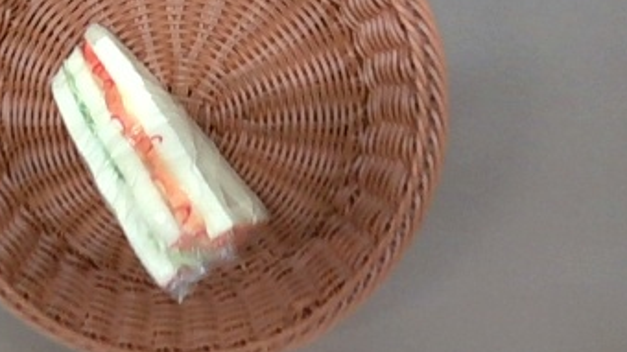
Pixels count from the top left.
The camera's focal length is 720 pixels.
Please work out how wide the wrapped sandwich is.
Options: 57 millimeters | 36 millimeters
57 millimeters

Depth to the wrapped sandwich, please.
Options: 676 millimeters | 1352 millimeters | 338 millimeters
338 millimeters

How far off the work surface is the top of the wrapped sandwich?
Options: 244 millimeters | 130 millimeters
130 millimeters

